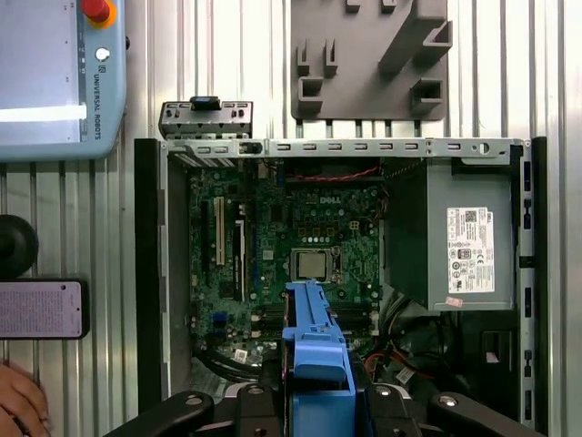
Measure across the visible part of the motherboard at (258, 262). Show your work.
Actual size ≈ 24.4 cm
Endpoints: (191, 262), (381, 262)
Apparent size = 381 − 191 = 190 px
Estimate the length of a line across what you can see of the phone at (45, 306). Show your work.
Actual size ≈ 7.7 cm
Endpoints: (45, 279), (45, 339)
Apparent size = 339 − 279 = 60 px
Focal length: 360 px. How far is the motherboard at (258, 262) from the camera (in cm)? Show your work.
Depth = focal length × actual size ÷ apparent size = 360 × 24.4 ÷ 190 = 46.2 cm
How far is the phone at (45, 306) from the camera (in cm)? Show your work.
Depth = focal length × actual size ÷ apparent size = 360 × 7.7 ÷ 60 = 46.2 cm
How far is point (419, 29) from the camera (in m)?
0.358
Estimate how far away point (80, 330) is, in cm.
46.1
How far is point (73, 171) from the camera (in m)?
0.474
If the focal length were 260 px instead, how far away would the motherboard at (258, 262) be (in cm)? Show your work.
Depth = focal length × actual size ÷ apparent size = 260 × 24.4 ÷ 190 = 33.4 cm
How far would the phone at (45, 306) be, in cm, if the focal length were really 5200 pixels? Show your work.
Depth = focal length × actual size ÷ apparent size = 5200 × 7.7 ÷ 60 = 667.3 cm
